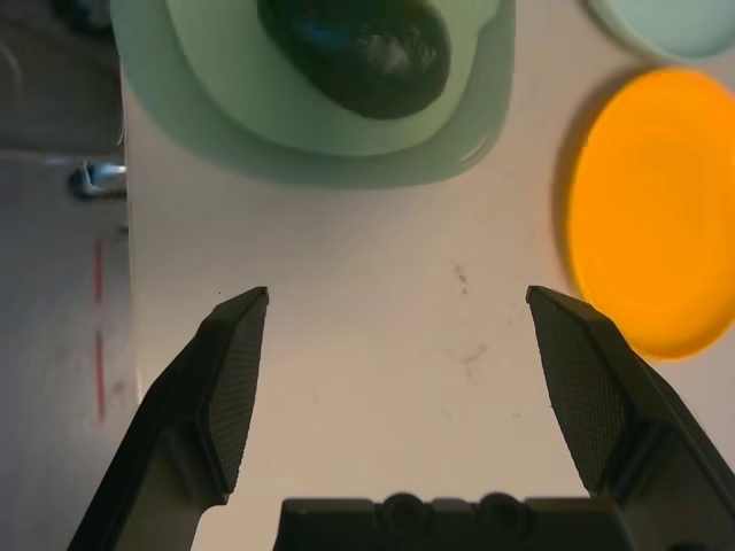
Tell me by how much the point at x=109, y=338 is farther from the camera than the point at x=339, y=51. In inches, please.

25.8 in.

Distance of the point at x=551, y=219 from the lens, in inches?

11.3 in.

delta depth the point at x=698, y=383 vs the point at x=324, y=350, in inches?

3.3 in.

Which one is closer up, the point at x=267, y=499 or the point at x=125, y=519?

The point at x=125, y=519.

How far is the point at x=267, y=499 located from the point at x=339, y=51, in inches?

9.4 in.

